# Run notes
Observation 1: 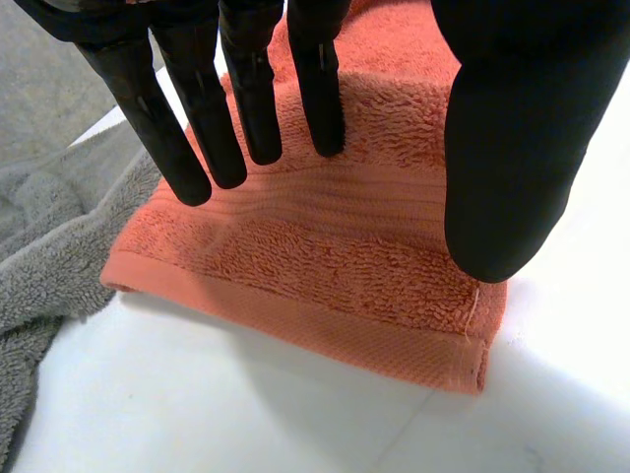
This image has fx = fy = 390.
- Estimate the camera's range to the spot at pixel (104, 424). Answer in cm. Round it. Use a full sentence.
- The camera is separated from the spot at pixel (104, 424) by 16 cm.
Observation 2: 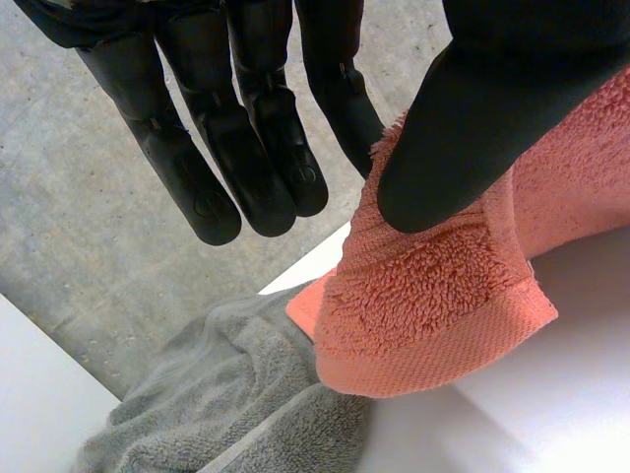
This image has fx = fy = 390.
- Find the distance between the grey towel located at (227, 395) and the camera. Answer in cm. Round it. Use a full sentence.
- Looking through the camera, the grey towel located at (227, 395) is about 35 cm away.
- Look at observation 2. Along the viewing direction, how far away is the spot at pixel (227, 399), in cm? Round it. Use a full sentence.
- The spot at pixel (227, 399) has a depth from the camera of 34 cm.
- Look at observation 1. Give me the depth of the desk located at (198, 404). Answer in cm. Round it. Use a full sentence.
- The desk located at (198, 404) appears at a camera distance of 15 cm.
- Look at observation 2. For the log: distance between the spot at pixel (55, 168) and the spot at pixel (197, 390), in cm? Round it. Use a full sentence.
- Between the spot at pixel (55, 168) and the spot at pixel (197, 390), the distance is 33 cm.
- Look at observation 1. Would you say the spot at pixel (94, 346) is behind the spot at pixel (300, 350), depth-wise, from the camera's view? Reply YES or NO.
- YES
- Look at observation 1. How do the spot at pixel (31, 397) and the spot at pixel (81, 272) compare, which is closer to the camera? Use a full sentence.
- Of the spot at pixel (31, 397) and the spot at pixel (81, 272), the camera is closer to the spot at pixel (31, 397).
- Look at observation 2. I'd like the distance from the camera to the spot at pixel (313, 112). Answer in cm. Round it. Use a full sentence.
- The estimated depth of the spot at pixel (313, 112) from the camera is 56 cm.
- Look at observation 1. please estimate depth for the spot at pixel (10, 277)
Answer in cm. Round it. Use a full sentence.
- The spot at pixel (10, 277) appears at a camera distance of 20 cm.
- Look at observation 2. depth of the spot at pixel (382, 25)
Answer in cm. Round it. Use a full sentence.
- Seen from the camera, the spot at pixel (382, 25) lies at a depth of 57 cm.
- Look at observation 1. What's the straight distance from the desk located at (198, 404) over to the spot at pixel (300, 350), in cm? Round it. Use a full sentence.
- Going straight from the desk located at (198, 404) to the spot at pixel (300, 350) covers 5 cm.
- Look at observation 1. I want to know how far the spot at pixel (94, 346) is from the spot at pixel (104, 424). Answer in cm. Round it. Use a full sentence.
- The real-world distance between the spot at pixel (94, 346) and the spot at pixel (104, 424) is approximately 4 cm.
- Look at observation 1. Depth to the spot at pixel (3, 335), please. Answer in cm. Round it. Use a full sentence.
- In camera coordinates, the spot at pixel (3, 335) has a depth of 20 cm.
